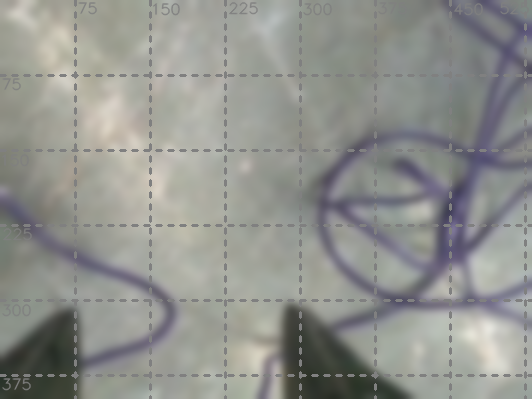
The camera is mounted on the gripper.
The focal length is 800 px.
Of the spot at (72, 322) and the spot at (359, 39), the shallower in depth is the spot at (72, 322).
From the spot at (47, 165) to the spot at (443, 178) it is 0.125 m.
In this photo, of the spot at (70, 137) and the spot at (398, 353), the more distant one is the spot at (398, 353).
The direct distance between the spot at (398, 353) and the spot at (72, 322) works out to 0.143 m.
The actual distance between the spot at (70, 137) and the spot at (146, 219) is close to 0.029 m.
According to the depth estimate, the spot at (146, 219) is 0.193 m from the camera.
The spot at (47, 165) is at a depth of 0.176 m.
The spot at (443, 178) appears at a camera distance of 0.247 m.
